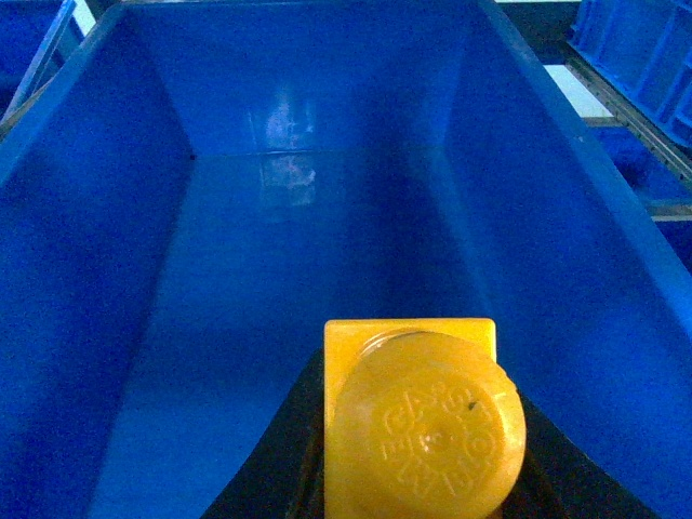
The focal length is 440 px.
How far is the yellow block at column 424, row 423 from where the picture was taken, in centimetres? Number only.

6.3

What's the distance between the spot at column 400, row 435 and the yellow block at column 424, row 423, in centimetres? Number only.

0.4

What's the spatial distance between the spot at column 255, row 453 and the spot at column 360, row 309, in centimetres? Number only.

31.0

